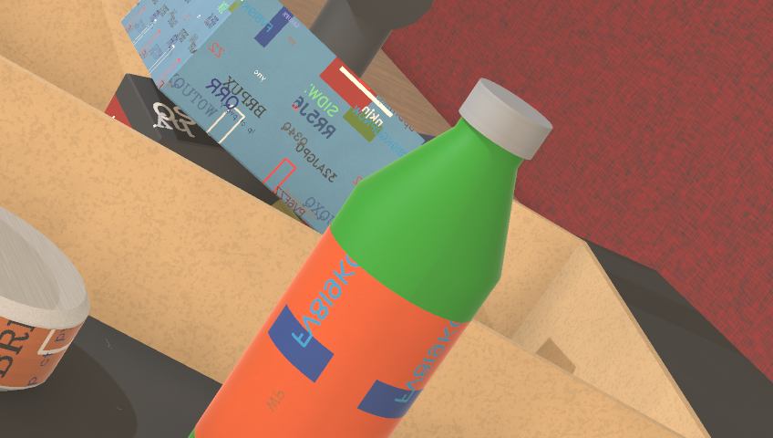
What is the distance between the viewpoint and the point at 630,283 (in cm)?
138.9

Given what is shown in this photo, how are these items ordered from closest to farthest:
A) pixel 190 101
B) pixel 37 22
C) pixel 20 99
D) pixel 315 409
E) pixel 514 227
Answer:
pixel 315 409 → pixel 20 99 → pixel 190 101 → pixel 37 22 → pixel 514 227

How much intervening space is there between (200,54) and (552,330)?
341mm

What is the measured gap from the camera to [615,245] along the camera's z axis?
14.119 feet

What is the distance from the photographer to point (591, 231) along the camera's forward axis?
4389mm

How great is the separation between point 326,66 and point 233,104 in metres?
0.041

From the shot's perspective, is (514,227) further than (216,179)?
Yes

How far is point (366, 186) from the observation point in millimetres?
612

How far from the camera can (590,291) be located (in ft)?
3.197

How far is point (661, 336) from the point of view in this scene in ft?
4.238

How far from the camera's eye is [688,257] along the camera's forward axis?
410.1cm

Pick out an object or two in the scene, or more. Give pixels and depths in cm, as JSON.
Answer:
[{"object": "bottle", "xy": [386, 286], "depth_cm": 59.8}]

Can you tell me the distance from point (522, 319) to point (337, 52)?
20.4 cm

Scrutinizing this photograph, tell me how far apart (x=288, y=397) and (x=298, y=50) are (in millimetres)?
176

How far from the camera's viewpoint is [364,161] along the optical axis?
2.455 ft

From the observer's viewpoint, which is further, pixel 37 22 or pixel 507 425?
pixel 37 22

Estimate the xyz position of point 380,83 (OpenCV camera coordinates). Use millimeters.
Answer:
(-16, -373, 4925)

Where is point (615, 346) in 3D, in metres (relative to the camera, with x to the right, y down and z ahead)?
(0.118, 0.065, 0.918)
